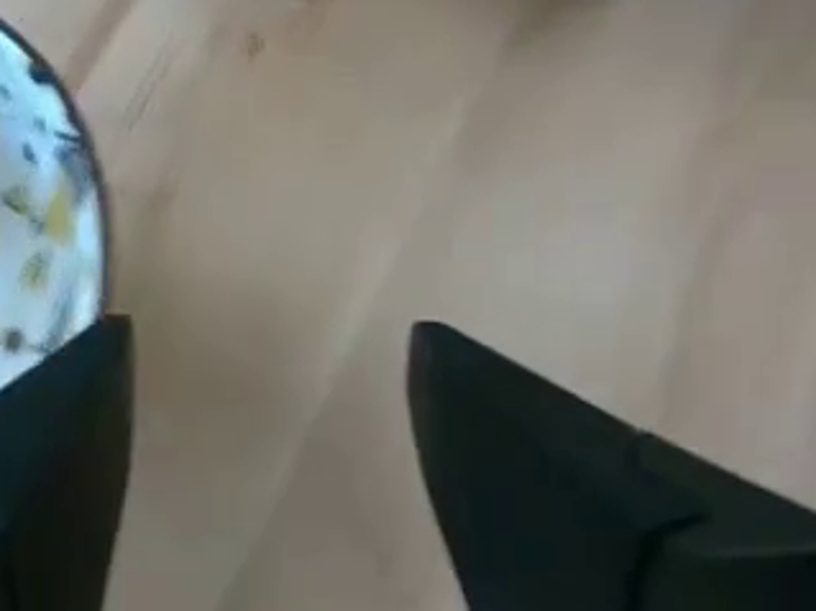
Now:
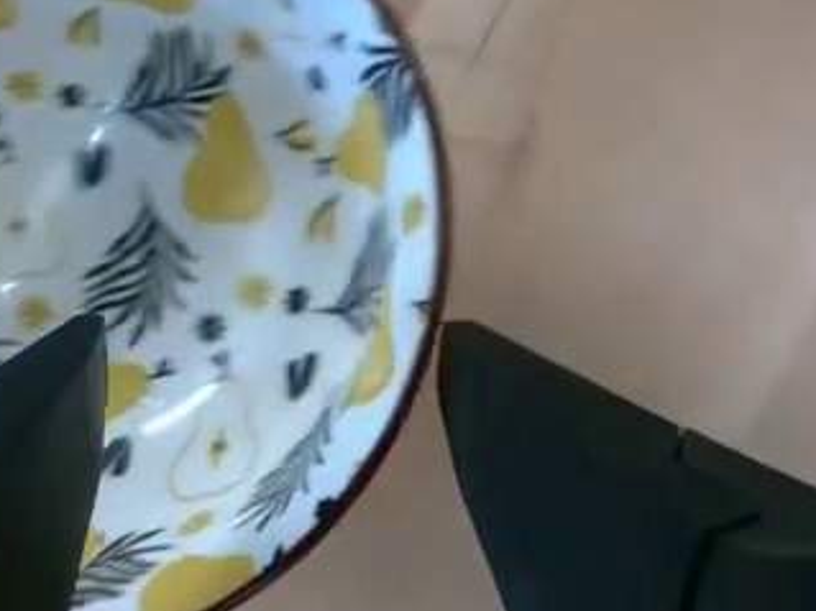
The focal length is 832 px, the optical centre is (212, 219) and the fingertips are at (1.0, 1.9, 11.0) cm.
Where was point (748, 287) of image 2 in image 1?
[335, 297]
